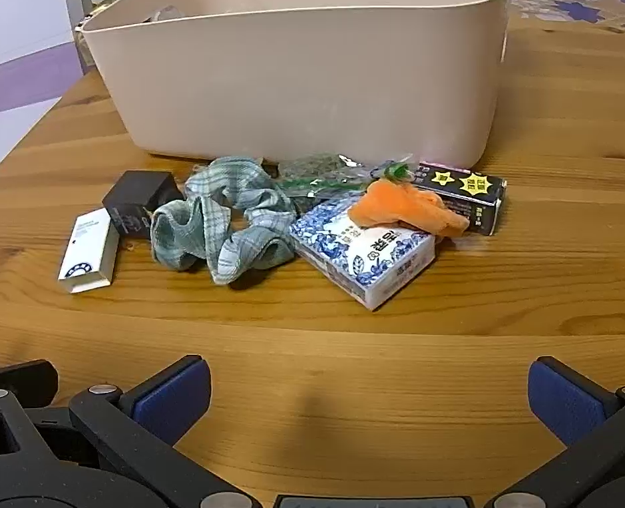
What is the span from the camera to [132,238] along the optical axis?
12.59 inches

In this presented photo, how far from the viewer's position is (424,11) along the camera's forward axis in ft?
0.693

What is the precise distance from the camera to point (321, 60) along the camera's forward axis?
25.0cm

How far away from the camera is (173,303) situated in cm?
27.3

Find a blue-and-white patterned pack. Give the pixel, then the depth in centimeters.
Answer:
[363, 255], 24.1 centimeters

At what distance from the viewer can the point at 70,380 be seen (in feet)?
0.811

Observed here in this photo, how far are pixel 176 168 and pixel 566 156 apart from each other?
11.22 inches

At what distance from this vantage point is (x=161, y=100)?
32.0cm

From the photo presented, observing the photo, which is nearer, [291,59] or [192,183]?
[291,59]

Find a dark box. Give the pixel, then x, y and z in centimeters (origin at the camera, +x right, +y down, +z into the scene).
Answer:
(136, 194), at (-11.2, -3.6, 29.9)

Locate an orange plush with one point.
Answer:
(405, 205)

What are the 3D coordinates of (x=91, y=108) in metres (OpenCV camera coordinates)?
(-0.247, -0.156, 0.494)

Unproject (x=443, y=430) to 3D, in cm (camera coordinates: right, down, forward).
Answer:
(5.3, 7.4, 19.4)

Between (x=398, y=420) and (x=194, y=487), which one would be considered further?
(x=398, y=420)

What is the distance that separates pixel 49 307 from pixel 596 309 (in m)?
0.320

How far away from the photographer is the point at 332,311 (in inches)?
9.84

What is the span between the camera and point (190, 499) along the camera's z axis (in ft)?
0.201

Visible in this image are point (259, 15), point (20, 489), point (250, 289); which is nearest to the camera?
point (20, 489)

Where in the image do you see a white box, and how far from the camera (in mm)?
(88, 250), 297 mm

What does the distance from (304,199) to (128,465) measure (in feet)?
0.704

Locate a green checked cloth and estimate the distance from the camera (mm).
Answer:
(222, 222), 257 mm

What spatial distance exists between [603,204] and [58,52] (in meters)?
0.833

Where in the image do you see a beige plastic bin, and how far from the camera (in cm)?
(313, 78), 26.2 cm
